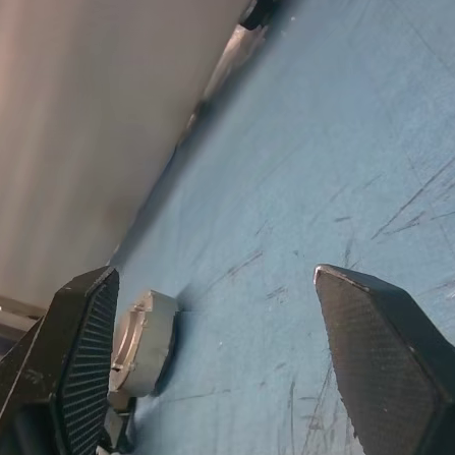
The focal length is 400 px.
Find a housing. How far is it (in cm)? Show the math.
Pixel: (146, 340)
Edge pixels: (135, 397), (152, 290)
Apparent size = √((152 - 135)² + (397 - 290)²) = 108 px
True size ≈ 9.8 cm
Depth = focal length × true size / apparent size = 400 × 9.8 / 108 = 36.3 cm
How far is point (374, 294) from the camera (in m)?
0.079
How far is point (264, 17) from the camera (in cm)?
48.1
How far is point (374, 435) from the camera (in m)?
0.076
